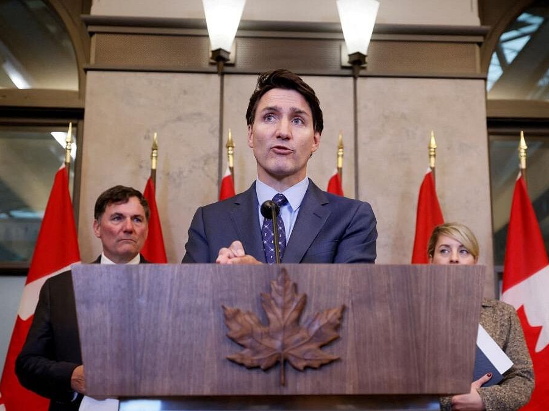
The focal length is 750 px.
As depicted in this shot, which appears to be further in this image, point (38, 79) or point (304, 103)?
point (38, 79)

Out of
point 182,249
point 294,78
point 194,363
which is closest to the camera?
point 194,363

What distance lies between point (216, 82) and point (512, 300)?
2082 millimetres

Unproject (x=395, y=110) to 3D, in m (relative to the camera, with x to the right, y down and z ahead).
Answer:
(0.72, -0.57, 4.49)

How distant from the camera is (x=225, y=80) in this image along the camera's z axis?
447 cm

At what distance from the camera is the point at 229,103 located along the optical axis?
14.5 feet

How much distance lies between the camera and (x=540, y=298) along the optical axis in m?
3.92

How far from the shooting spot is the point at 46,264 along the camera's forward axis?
3936 millimetres

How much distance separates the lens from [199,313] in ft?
4.33

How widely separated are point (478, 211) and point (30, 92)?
2813 millimetres

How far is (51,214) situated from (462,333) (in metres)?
3.08

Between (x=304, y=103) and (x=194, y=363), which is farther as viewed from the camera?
(x=304, y=103)

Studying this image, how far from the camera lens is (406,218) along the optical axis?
4321 millimetres

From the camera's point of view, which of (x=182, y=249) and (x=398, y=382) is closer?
(x=398, y=382)

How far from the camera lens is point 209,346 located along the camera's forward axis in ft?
4.32

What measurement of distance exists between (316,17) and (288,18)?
6.9 inches

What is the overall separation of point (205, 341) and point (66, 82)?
378cm

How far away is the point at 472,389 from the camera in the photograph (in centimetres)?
248

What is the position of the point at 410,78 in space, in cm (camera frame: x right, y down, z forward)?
(83, -77, 456)

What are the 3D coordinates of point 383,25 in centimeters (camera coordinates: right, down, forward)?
(67, -111, 460)

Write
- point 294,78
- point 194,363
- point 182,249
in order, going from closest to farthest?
point 194,363 < point 294,78 < point 182,249

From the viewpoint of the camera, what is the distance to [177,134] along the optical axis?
438 centimetres

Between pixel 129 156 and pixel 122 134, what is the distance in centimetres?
14
